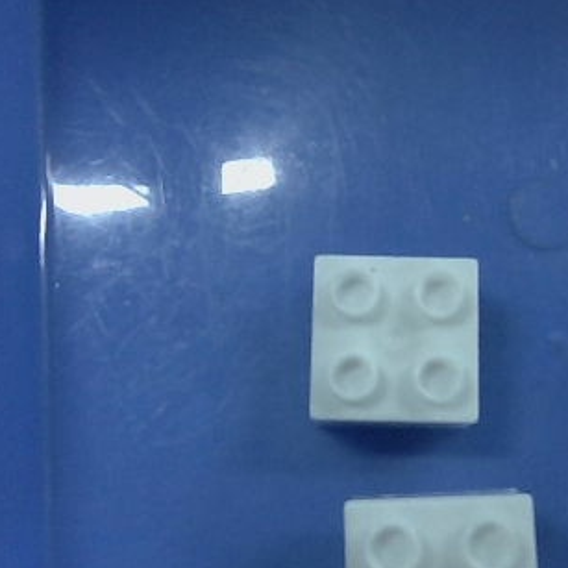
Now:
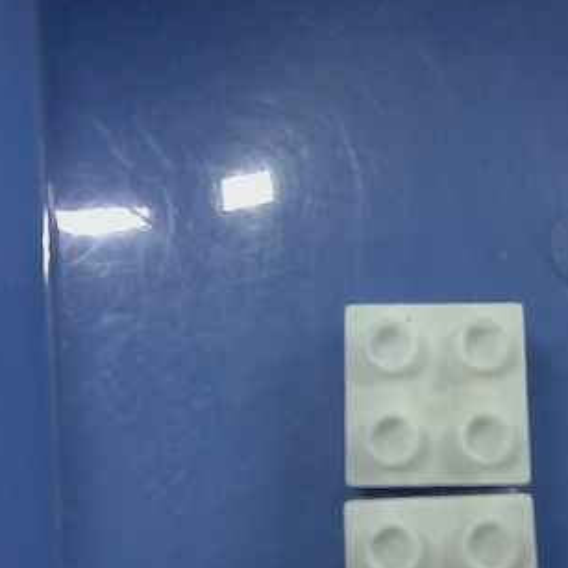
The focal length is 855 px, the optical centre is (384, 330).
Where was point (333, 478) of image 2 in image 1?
[302, 414]
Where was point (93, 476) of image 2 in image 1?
[79, 408]
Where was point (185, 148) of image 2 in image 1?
[175, 110]
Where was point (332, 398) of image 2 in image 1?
[302, 344]
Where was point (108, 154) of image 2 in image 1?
[102, 112]
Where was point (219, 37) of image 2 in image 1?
[209, 8]
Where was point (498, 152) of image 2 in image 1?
[465, 123]
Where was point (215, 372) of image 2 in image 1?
[195, 317]
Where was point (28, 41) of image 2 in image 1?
[31, 5]
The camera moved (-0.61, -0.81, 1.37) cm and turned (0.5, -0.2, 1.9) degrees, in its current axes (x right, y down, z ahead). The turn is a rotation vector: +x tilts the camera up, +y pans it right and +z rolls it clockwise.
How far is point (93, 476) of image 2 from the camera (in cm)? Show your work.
In image 1: (79, 408)
Lens distortion: small
Without the rotation = (79, 408) rotated by (-0.5, 0.2, -1.9) degrees = (85, 425)
Parallax in y = 425 − 476 = -51 px
Pixels from centre = 425 − 330 = 95 px
Depth = (focal length × move down − pixels from centre × move ahead) ÷ parallax = (855 × (-0.81) − 95 × 1.37) ÷ (-51) = (-692.55 − 130.15) ÷ (-51) = -822.7 ÷ (-51) = 16.1 cm
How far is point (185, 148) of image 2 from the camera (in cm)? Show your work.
In image 1: (175, 110)
Lens distortion: small
Without the rotation = (175, 110) rotated by (-0.5, 0.2, -1.9) degrees = (172, 125)
Parallax in y = 125 − 148 = -23 px
Pixels from centre = 125 − 330 = -205 px
Depth = (focal length × move down − pixels from centre × move ahead) ÷ parallax = (855 × (-0.81) − (-205) × 1.37) ÷ (-23) = (-692.55 − (-280.85)) ÷ (-23) = -411.7 ÷ (-23) = 17.9 cm
